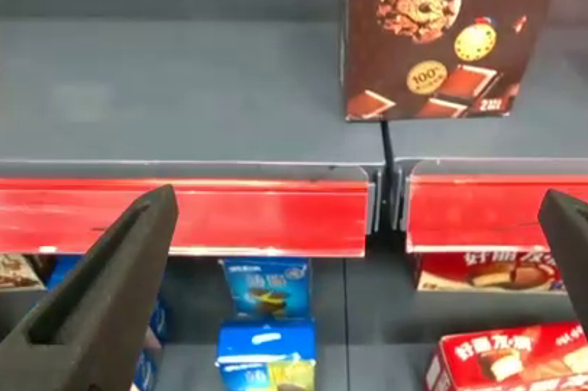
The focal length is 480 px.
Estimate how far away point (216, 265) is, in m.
0.662
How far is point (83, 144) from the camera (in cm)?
24.4
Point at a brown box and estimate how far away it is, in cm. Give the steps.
Position in the image: (443, 12)
Opposite edges: (345, 38), (536, 38)
Span in the image = 536 - 345 = 191 px
Actual span ~ 9.0 cm
Depth = focal length * actual span / span in the image = 480 * 9.0 / 191 = 22.6 cm
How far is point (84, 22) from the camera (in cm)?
32.4
